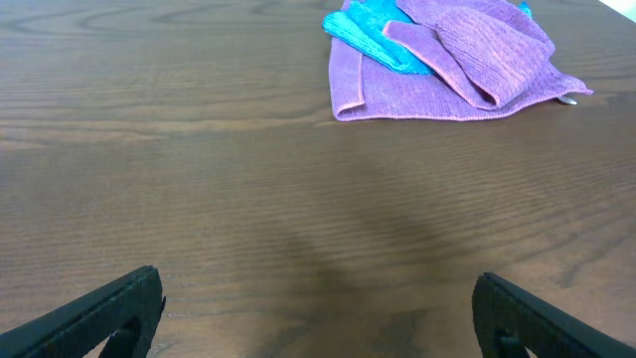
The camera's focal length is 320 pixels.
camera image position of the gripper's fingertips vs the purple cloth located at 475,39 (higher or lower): Lower.
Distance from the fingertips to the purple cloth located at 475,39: 13.0 inches.
